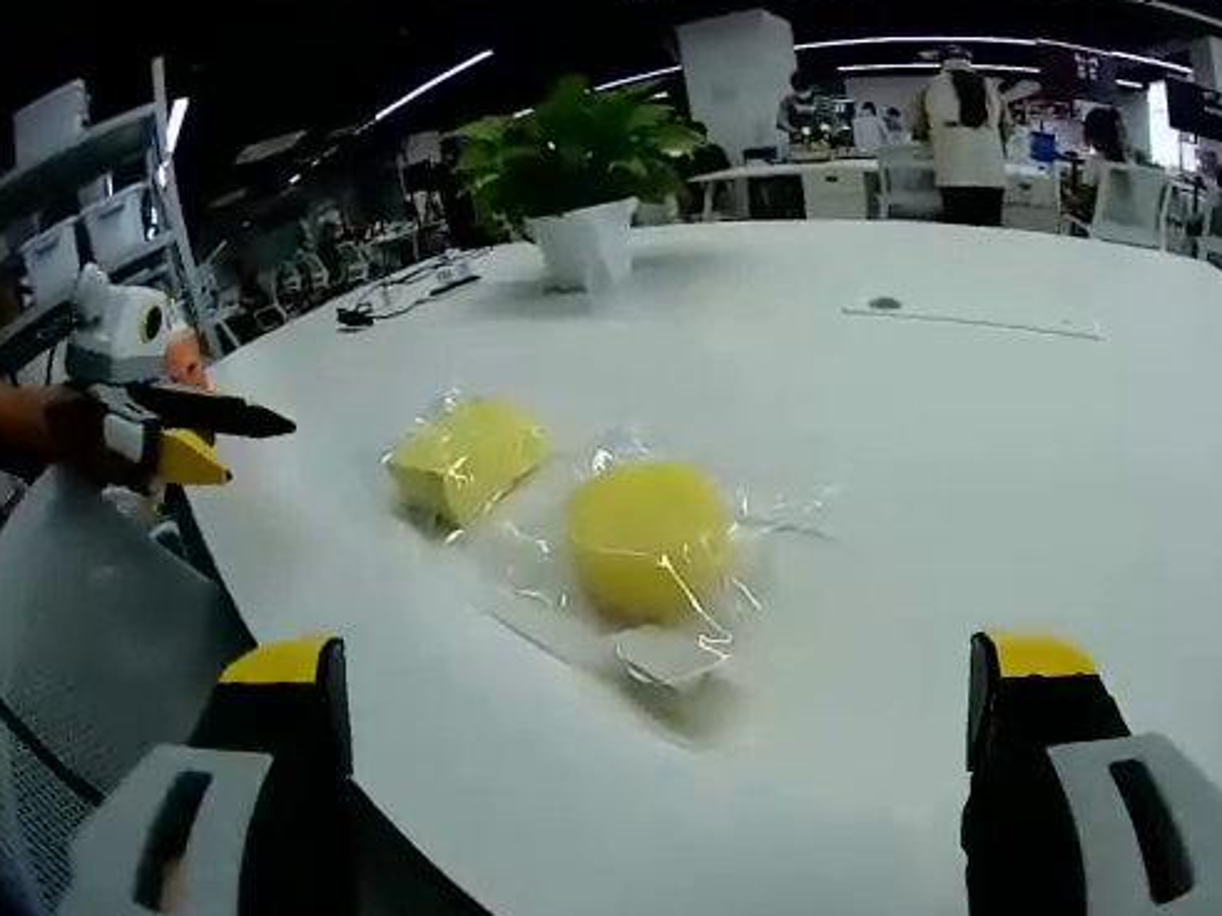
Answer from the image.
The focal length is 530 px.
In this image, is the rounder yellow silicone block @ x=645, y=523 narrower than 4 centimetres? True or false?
false

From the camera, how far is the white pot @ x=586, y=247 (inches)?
29.4

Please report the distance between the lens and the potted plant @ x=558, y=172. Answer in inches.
27.0

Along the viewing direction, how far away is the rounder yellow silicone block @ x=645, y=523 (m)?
0.230

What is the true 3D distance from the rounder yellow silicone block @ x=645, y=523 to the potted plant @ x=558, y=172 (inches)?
24.3

